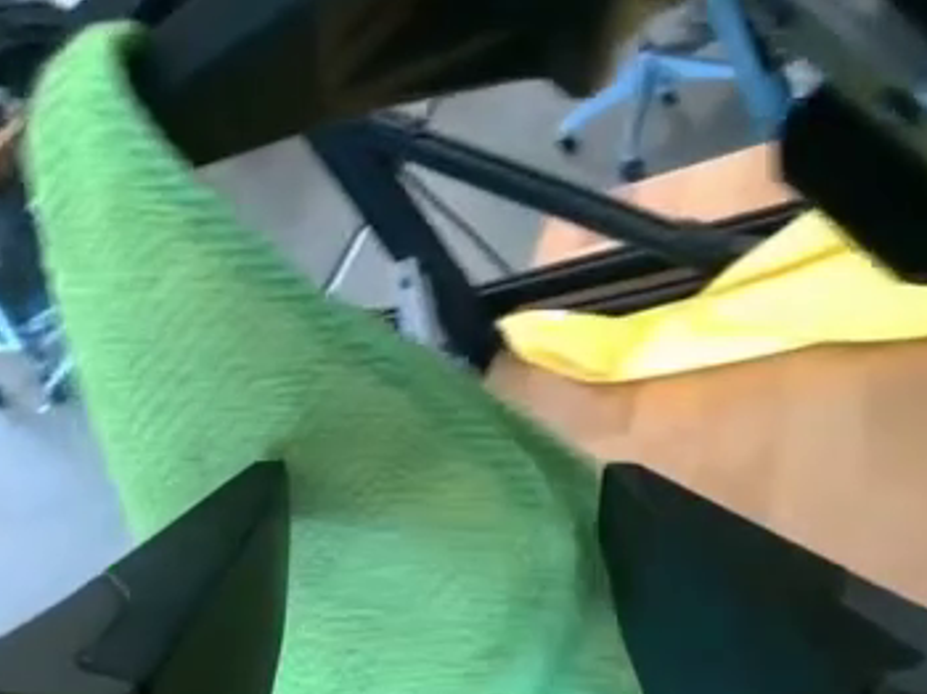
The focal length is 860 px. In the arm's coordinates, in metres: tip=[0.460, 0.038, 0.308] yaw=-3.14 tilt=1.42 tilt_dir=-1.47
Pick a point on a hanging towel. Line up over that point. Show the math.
Hanging towel: pixel (411, 523)
Where the gripper would land: (461, 504)
Error right in the picture: about -0.005 m
Error up in the picture: about -0.003 m
Picture right, in the arm's axes = (cos(yaw), sin(yaw)) = (cos(-3.14), sin(-3.14)) = (-1.000, -0.002)
Picture up, in the arm's axes = (-sin(yaw), cos(yaw)) = (0.002, -1.000)
Move = error right * picture right + error up * picture up = -0.005 * (-1.000, -0.002) + (-0.003) * (0.002, -1.000) = (0.005, 0.003) m
Target = tip + move = (0.460, 0.038) + (0.005, 0.003) = (0.465, 0.041) m
Length of the move = sqrt(0.005^2 + 0.003^2) = 0.006 m
Lined up to begin with (within 0.02 m)? 0.006 < 0.02, so yes
